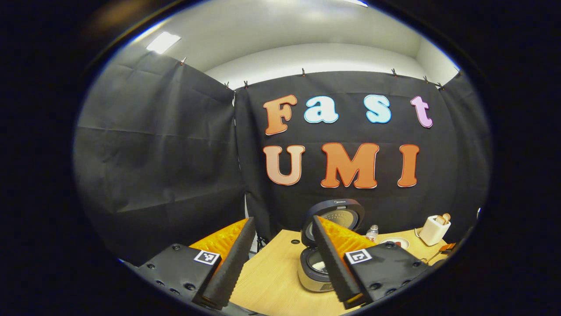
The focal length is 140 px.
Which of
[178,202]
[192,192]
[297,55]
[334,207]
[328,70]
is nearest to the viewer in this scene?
[334,207]

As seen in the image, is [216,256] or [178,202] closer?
[216,256]

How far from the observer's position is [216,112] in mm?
971

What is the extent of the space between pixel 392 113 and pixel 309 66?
0.80 m

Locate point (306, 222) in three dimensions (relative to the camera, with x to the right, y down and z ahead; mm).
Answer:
(82, 230, 408)

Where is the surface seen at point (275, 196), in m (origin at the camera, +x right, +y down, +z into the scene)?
(-0.049, 0.330, 1.078)

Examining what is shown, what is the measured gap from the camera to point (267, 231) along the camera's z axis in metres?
1.17

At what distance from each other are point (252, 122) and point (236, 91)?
466 mm

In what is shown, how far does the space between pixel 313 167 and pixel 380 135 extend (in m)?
0.52

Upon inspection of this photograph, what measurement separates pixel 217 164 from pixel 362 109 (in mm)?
1099

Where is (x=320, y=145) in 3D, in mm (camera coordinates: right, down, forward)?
(256, -110, 888)

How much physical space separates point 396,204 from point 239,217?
1.21 metres

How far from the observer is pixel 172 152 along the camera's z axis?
610mm

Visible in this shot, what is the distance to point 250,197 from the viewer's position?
1.15 metres

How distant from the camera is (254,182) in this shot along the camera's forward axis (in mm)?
1141

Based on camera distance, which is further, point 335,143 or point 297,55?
point 297,55

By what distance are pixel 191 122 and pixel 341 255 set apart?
98.3 cm

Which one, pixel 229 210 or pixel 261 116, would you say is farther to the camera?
pixel 261 116

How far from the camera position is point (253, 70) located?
1147mm

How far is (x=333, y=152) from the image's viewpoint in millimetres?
848

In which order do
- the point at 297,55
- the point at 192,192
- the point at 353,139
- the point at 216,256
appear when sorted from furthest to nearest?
the point at 297,55
the point at 353,139
the point at 192,192
the point at 216,256

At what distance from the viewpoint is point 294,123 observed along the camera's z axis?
0.97m

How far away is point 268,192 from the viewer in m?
1.14
